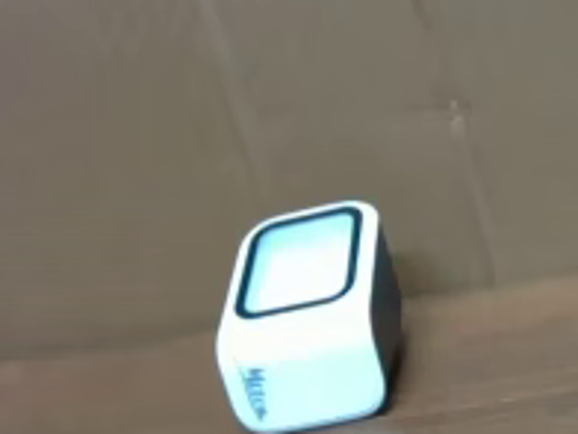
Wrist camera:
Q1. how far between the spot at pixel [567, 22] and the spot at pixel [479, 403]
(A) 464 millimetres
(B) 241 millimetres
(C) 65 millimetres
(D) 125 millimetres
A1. B

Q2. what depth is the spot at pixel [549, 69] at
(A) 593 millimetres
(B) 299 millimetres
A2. A

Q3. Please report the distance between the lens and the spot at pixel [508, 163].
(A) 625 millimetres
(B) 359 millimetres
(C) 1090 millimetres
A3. A

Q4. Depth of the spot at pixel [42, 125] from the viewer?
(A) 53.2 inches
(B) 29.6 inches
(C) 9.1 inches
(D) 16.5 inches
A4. B

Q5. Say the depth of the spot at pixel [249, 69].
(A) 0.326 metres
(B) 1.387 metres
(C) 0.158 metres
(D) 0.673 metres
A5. D

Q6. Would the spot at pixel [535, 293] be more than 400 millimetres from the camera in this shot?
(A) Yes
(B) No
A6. A

